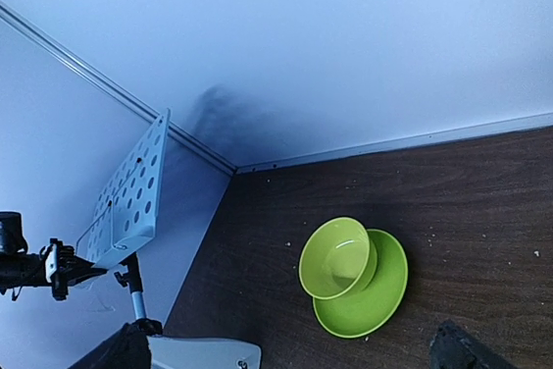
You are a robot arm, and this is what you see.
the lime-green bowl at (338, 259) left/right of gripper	right
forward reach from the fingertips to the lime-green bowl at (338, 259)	30.5 cm
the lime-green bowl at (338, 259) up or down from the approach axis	down
